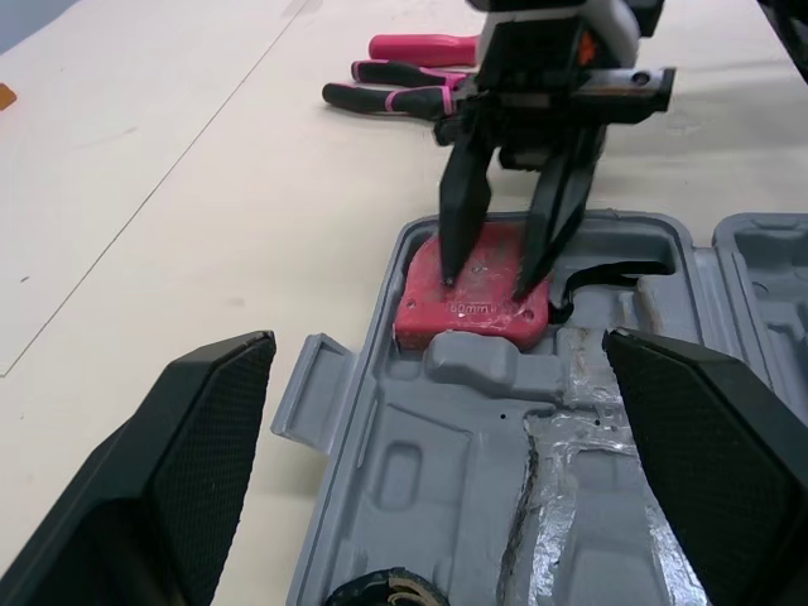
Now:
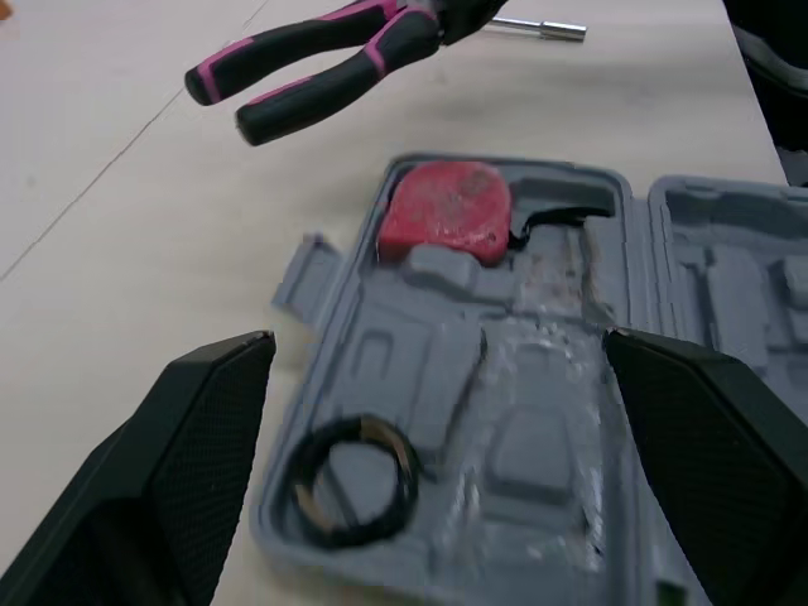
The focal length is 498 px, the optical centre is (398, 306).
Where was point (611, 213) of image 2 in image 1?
[671, 269]
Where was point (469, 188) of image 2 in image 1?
[495, 255]
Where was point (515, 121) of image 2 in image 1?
hidden
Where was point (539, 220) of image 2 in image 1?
[582, 281]
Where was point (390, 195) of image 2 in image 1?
[405, 270]
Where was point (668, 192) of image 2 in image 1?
[737, 235]
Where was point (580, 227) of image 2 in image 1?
[633, 289]
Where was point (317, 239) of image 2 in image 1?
[321, 341]
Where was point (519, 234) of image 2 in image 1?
[560, 302]
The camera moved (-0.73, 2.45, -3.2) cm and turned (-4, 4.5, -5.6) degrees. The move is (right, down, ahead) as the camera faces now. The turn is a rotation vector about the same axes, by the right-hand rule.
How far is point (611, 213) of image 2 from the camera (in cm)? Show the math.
In image 1: (671, 269)
Lens distortion: small
Corrected for the turn = (671, 269) rotated by (4, -4.5, 5.6) degrees = (627, 260)
Parallax in y = 260 − 213 = 47 px
Pixels from centre = 260 − 306 = -46 px
Depth = (focal length × move down − pixels from centre × move ahead) ÷ parallax = (498 × 2.45 − (-46) × (-3.2)) ÷ 47 = (1220.1 − 147.2) ÷ 47 = 1072.9 ÷ 47 = 22.8 cm
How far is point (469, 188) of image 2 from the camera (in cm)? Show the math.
In image 1: (495, 255)
Lens distortion: small
Corrected for the turn = (495, 255) rotated by (4, -4.5, 5.6) degrees = (462, 228)
Parallax in y = 228 − 188 = 40 px
Pixels from centre = 228 − 306 = -78 px
Depth = (focal length × move down − pixels from centre × move ahead) ÷ parallax = (498 × 2.45 − (-78) × (-3.2)) ÷ 40 = (1220.1 − 249.6) ÷ 40 = 970.5 ÷ 40 = 24.3 cm
